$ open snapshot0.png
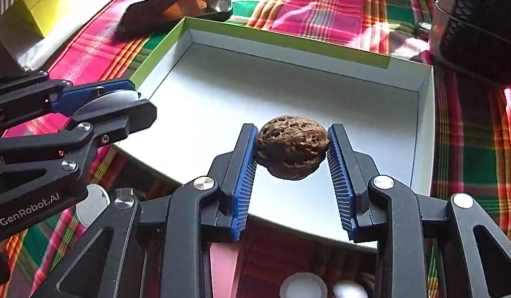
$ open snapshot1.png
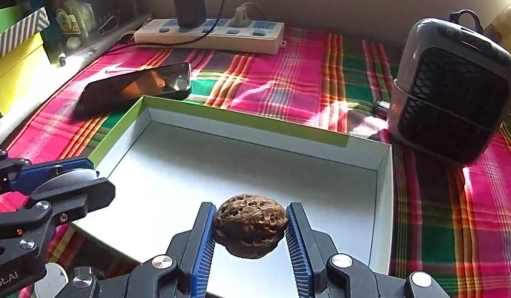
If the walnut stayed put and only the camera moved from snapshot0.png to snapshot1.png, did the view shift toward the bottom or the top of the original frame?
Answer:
The top.
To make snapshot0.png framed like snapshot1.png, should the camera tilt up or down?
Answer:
Up.
